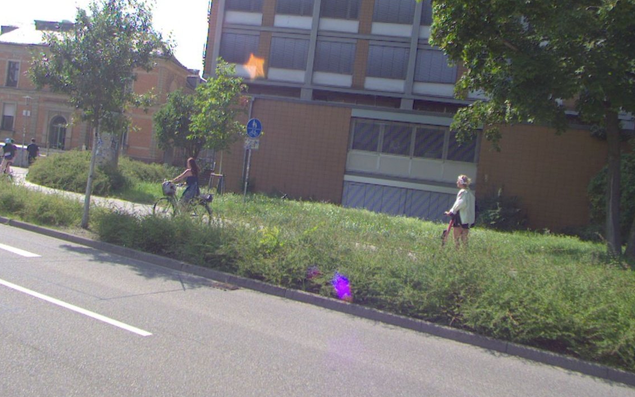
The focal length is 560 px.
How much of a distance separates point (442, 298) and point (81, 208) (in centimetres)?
883

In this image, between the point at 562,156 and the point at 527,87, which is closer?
the point at 527,87

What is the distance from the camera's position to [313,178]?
26.3m

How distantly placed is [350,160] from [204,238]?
1762cm

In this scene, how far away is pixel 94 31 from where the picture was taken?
11156 millimetres

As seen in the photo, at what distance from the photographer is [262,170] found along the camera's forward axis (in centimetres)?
2665

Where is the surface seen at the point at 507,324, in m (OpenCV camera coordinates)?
(2.24, 1.43, 6.83)

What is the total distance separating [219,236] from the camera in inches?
361

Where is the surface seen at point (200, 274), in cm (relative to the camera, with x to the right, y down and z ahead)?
(-187, 116, 876)

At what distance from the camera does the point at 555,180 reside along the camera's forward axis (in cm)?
2459

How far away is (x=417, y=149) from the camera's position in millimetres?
28461

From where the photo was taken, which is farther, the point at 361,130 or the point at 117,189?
the point at 361,130

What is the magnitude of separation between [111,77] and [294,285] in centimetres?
562

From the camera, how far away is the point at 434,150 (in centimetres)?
2564

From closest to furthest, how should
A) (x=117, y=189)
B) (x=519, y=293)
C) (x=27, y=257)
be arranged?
(x=519, y=293), (x=27, y=257), (x=117, y=189)

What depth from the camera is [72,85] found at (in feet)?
36.8

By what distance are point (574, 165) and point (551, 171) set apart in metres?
0.90

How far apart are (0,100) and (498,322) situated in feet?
194

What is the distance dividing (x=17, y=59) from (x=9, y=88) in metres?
2.87

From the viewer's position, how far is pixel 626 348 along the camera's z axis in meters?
6.21

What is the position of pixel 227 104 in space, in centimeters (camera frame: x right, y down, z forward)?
(-351, -351, 2148)

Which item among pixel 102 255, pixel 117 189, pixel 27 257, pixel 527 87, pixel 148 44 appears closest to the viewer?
pixel 27 257

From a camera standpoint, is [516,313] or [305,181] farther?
[305,181]
